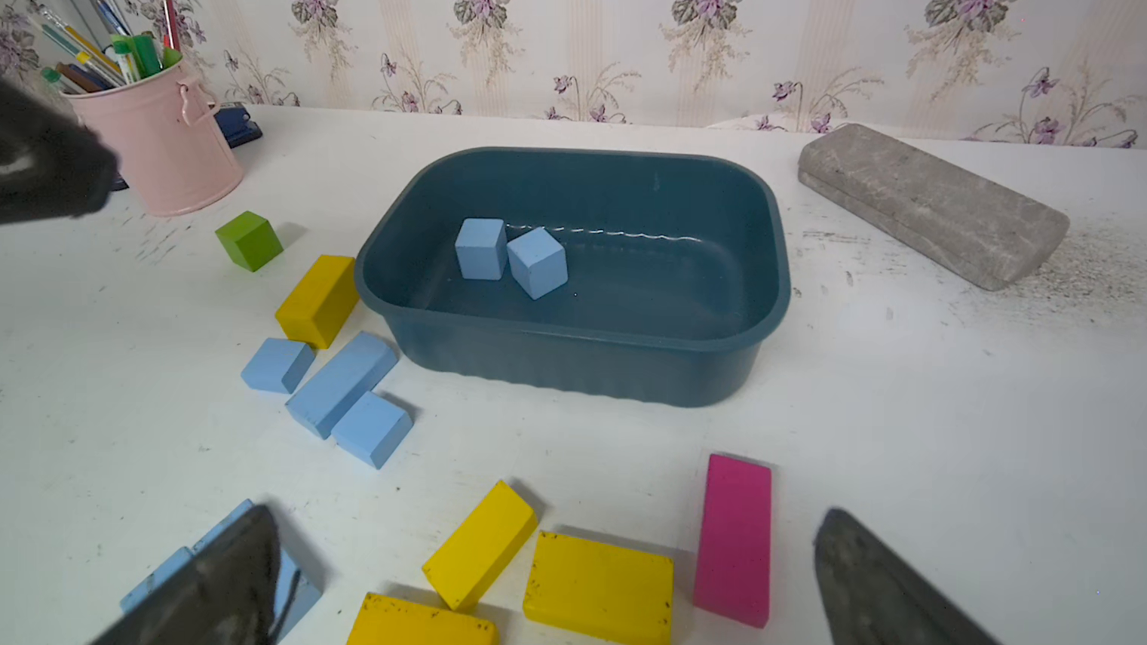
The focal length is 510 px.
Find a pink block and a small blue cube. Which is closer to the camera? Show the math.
Pink block: pixel (734, 551), depth ≈ 22.2 cm
Small blue cube: pixel (538, 256), depth ≈ 35.2 cm
Comparison: 22.2 < 35.2
Answer: pink block
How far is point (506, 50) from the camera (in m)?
0.576
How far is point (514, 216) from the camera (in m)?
0.425
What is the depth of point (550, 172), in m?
0.408
